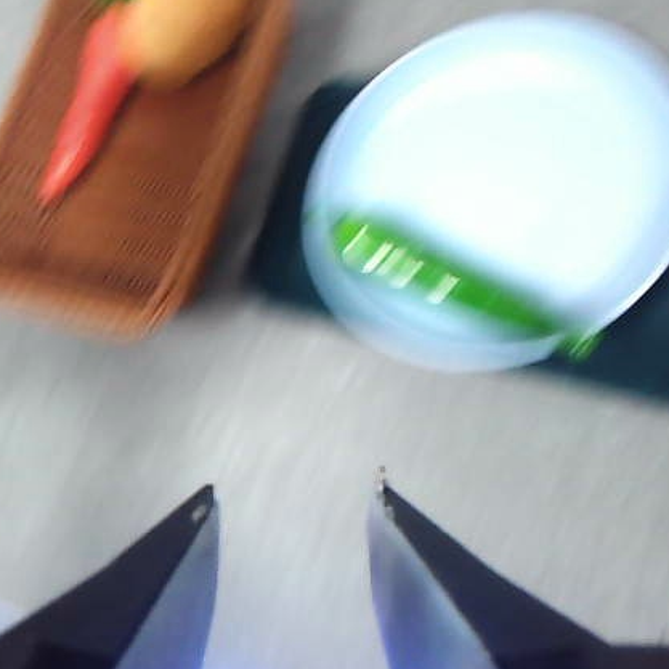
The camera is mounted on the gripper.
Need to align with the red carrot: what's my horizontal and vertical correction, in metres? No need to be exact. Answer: Jog 0.14 m to the left and 0.05 m up.
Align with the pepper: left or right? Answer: right
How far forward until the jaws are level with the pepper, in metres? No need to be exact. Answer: Around 0.25 m forward.
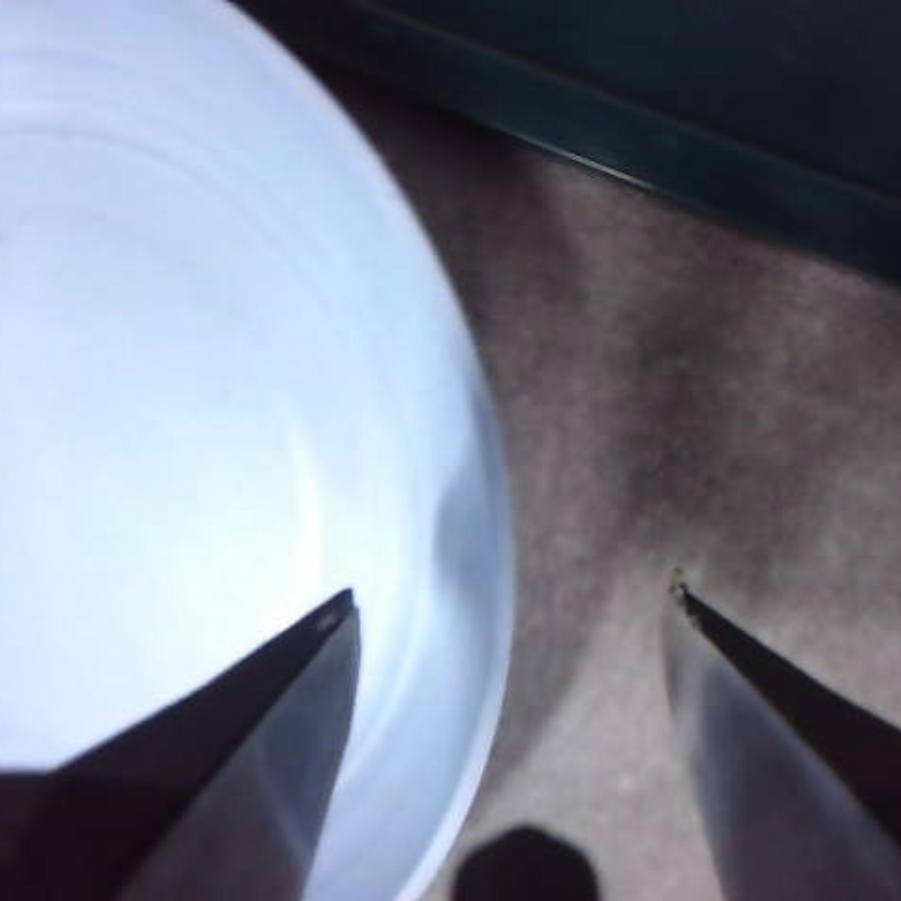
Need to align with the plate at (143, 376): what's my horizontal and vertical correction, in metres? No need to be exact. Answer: Jog 0.07 m to the left and 0.03 m up.
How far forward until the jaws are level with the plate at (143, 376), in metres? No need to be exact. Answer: Around 0.04 m forward.
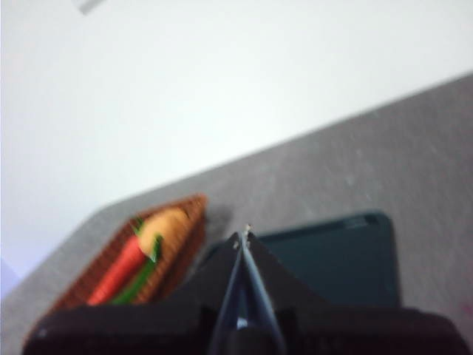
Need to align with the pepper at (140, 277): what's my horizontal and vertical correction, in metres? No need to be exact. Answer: Jog 0.15 m to the left and 0.25 m down.
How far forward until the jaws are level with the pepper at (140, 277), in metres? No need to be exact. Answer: Around 0.30 m forward.
